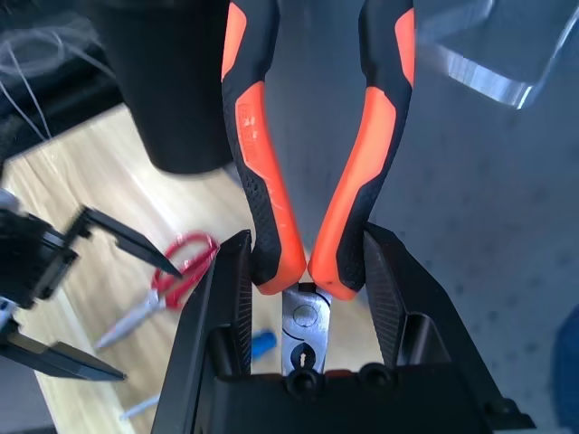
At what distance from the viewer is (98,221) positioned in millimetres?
277

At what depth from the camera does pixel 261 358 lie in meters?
0.338

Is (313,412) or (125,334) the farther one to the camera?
(125,334)

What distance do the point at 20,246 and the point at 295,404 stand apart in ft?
0.795

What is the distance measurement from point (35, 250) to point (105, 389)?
169 mm

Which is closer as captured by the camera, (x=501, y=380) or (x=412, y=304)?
(x=412, y=304)

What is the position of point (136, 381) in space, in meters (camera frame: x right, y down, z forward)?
(-0.140, 0.156, 0.334)

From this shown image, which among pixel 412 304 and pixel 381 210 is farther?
pixel 381 210

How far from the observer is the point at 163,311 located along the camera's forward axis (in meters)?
0.371

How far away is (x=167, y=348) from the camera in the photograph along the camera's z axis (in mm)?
350

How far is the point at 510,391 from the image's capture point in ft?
0.958

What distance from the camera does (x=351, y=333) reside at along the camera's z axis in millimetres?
342

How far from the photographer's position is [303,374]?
6.5 centimetres

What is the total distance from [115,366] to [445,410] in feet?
1.178

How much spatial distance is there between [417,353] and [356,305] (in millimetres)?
279

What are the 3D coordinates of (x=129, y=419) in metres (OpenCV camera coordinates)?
(-0.138, 0.182, 0.314)

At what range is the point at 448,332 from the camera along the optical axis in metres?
0.077

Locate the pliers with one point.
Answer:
[360,165]
